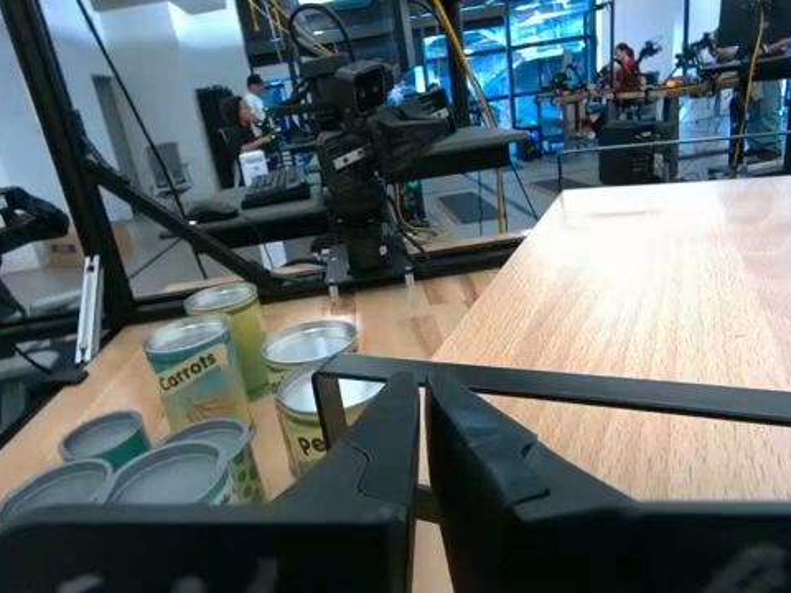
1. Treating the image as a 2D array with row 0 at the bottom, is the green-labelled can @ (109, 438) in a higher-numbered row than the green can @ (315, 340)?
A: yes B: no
B
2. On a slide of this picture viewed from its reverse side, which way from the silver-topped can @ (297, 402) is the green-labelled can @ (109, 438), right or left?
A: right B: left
A
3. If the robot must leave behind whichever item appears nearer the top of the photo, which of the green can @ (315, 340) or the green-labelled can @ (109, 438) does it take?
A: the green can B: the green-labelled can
B
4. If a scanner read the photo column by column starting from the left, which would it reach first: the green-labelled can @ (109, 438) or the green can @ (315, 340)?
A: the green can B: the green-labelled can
B
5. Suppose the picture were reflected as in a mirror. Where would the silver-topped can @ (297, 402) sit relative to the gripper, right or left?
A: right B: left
A
